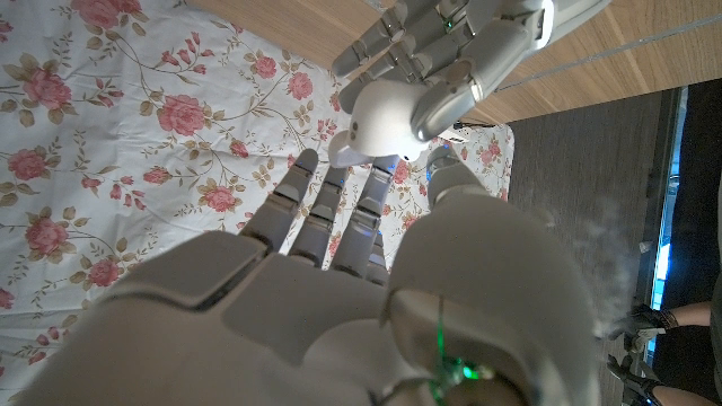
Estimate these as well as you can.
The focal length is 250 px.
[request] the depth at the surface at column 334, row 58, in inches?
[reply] 24
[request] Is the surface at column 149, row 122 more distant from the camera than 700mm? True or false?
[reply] false
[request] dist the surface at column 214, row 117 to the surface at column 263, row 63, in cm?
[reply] 17
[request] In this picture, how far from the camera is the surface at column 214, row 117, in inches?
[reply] 22
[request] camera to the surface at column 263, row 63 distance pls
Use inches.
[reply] 24
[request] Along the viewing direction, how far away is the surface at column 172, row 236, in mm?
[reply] 540
